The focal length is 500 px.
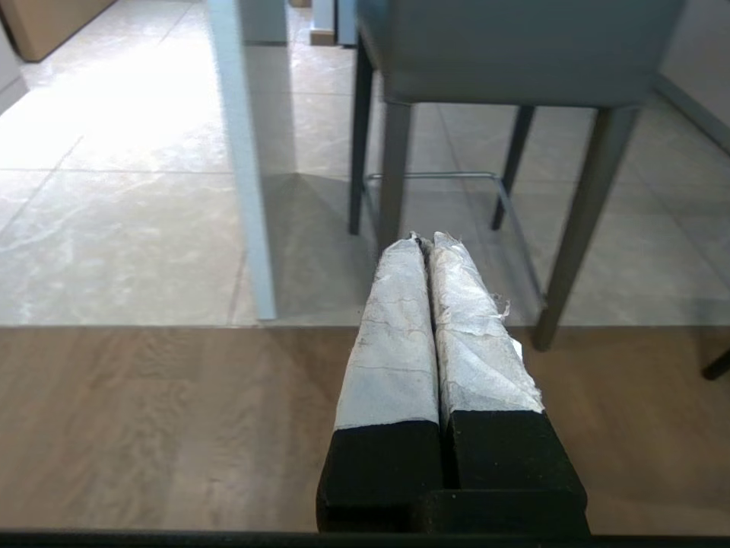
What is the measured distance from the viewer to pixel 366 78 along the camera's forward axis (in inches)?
40.57

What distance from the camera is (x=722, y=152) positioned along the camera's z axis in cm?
173.9

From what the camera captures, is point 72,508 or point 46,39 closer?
point 72,508

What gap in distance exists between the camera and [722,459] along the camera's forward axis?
88.1cm

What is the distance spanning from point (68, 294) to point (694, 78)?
2207 millimetres

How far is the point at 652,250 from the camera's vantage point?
131.5cm

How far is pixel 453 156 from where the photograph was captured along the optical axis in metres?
1.65

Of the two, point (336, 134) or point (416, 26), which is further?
point (336, 134)

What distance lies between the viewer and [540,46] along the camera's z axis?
24.55 inches

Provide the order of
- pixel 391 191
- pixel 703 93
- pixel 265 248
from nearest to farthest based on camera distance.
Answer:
pixel 391 191, pixel 265 248, pixel 703 93

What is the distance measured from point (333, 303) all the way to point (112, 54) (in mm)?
1787

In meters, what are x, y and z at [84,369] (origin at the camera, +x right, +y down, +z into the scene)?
(-0.547, 0.187, 0.970)

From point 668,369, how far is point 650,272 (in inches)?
12.44

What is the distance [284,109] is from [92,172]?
0.68 meters

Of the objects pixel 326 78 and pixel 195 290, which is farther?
pixel 326 78

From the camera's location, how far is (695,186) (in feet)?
5.14

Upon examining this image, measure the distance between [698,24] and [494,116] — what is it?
0.83m

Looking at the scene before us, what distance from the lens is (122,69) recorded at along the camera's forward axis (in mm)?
2052

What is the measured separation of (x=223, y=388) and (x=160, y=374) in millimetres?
131

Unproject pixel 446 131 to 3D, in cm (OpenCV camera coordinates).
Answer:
(29.5, -51.4, 178.3)

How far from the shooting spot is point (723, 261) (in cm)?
129.2

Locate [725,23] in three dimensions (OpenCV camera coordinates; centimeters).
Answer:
(126.7, -88.2, 169.6)

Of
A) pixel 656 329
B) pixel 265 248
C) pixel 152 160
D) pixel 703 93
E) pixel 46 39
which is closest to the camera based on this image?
pixel 265 248
